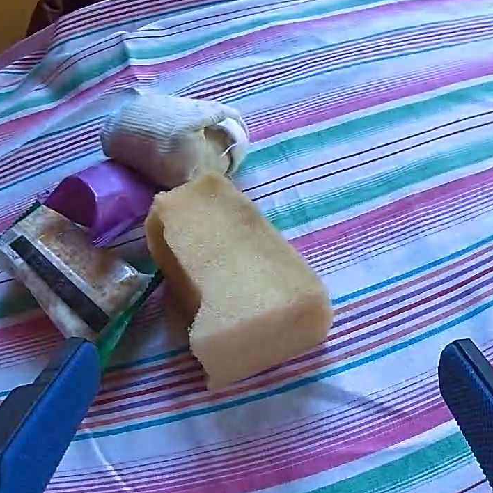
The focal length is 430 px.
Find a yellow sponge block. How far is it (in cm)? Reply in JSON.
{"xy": [257, 303], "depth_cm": 14.9}
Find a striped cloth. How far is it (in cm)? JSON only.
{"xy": [489, 147], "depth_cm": 22.8}
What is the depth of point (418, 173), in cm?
22.5
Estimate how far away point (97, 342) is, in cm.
17.6
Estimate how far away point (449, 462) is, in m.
0.14
